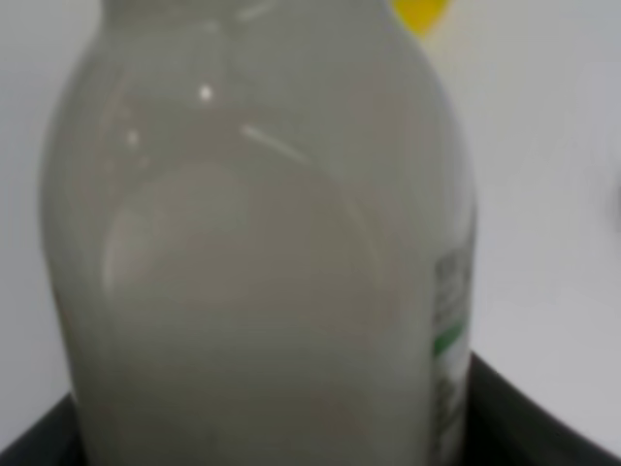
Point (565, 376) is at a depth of 33 cm.
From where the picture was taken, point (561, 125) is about 36 cm away.
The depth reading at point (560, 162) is 35 cm.
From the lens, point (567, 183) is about 35 cm away.
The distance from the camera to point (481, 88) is 36 cm.
